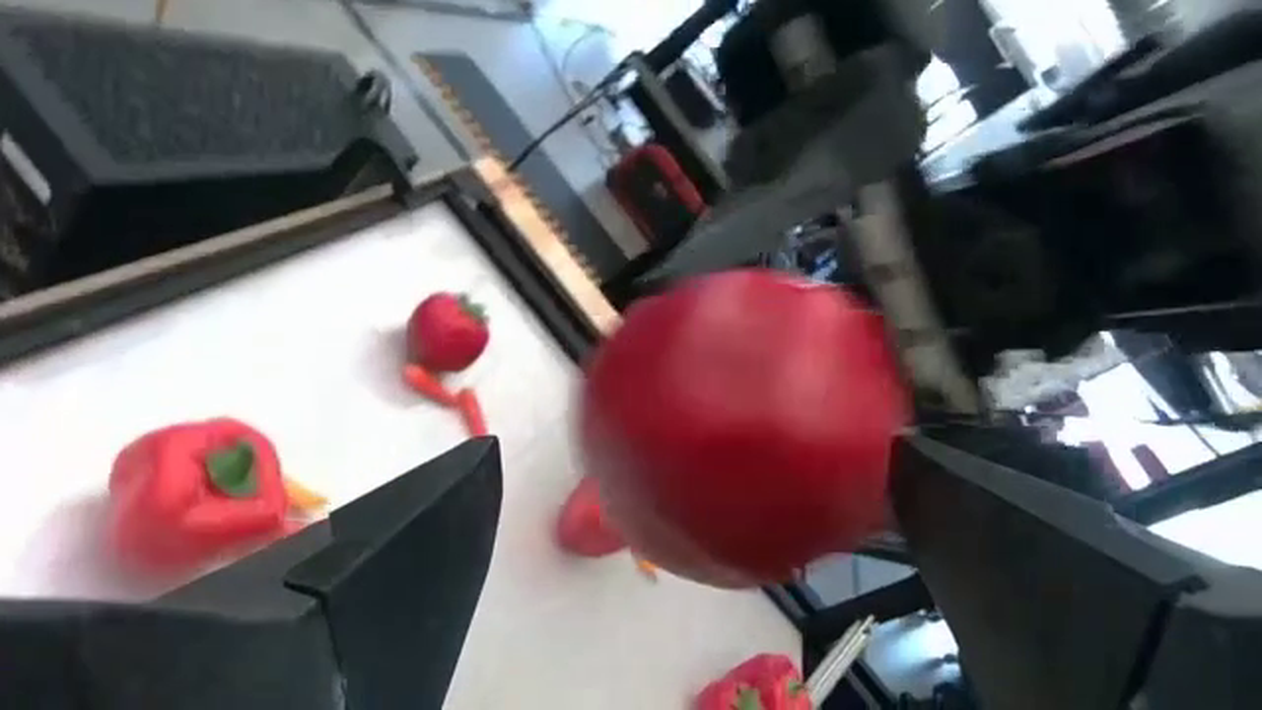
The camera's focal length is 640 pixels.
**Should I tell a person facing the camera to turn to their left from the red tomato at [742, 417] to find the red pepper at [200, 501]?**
no

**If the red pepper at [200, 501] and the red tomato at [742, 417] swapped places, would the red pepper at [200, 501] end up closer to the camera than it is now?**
yes

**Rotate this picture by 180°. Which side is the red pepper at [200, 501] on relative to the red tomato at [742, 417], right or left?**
right

